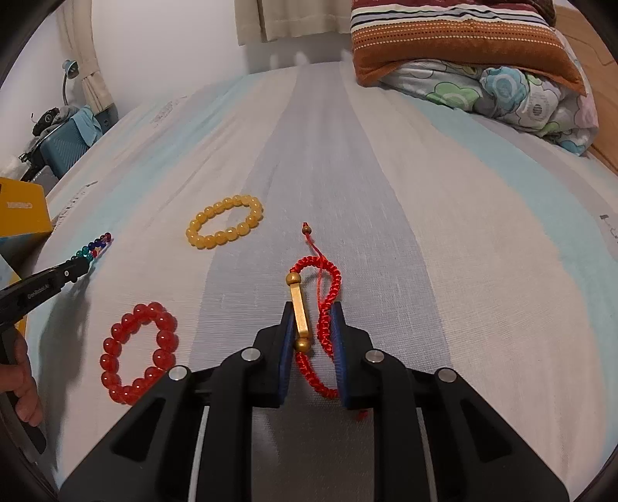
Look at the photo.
I need the actual distance from point (172, 288) to point (280, 367), not the on-screen one. Give it in centimeters.

12.4

How far off is point (316, 53) from whoever took this picture, in centimeters?

76.6

camera to point (180, 331) distance pls
Give it in centimeters.

12.9

From the camera's point of view, how much farther is point (172, 288) than point (179, 339), in centimeters?

2.6

Is it the case that point (224, 312) is closer to the camera than point (280, 367)? (Y/N)

N

In this picture, how far from the camera is point (409, 359), in centimeters?

10.9

In the actual world, point (179, 339) is how far from point (224, 312), in centimeters?

3.6

